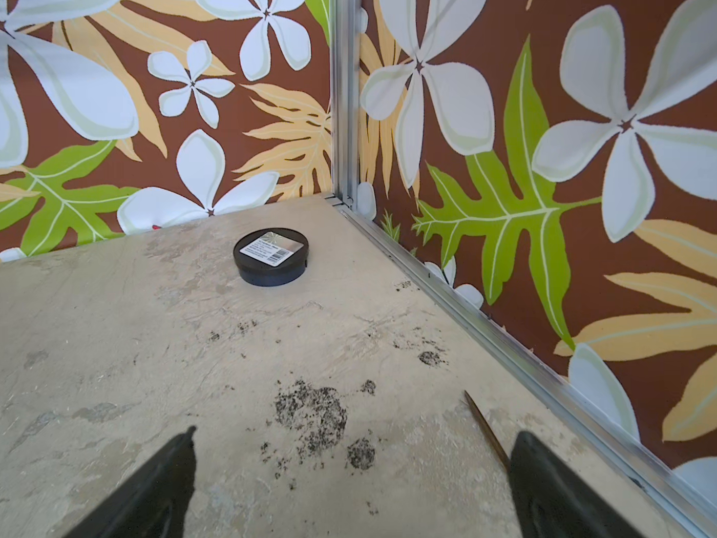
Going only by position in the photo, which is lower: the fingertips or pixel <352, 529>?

Pixel <352, 529>.

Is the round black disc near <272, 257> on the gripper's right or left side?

Left.

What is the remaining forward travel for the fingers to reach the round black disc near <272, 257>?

0.27 meters.

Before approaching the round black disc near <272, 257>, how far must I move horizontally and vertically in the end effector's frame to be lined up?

Left by 0.09 meters / down by 0.08 meters.

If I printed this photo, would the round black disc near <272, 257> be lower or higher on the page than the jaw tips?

Higher.

